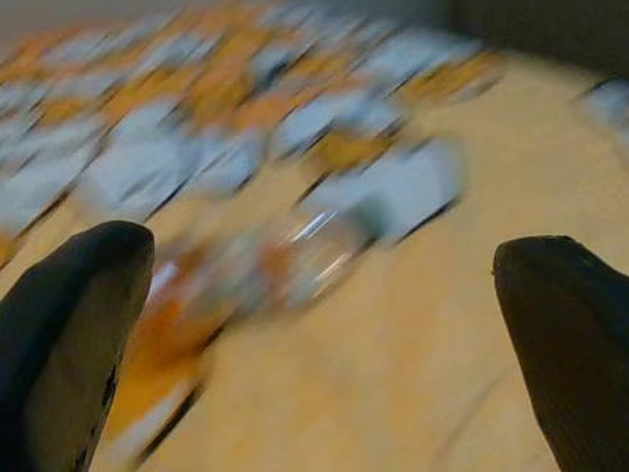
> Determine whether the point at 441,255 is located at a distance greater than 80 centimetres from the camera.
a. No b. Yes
a. No
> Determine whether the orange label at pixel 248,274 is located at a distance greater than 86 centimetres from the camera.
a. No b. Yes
a. No
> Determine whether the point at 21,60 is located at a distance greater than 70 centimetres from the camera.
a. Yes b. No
a. Yes
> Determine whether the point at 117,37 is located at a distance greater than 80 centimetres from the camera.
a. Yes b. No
a. Yes
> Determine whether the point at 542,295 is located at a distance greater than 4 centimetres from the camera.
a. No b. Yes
b. Yes
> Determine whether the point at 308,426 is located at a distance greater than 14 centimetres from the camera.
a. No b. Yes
b. Yes
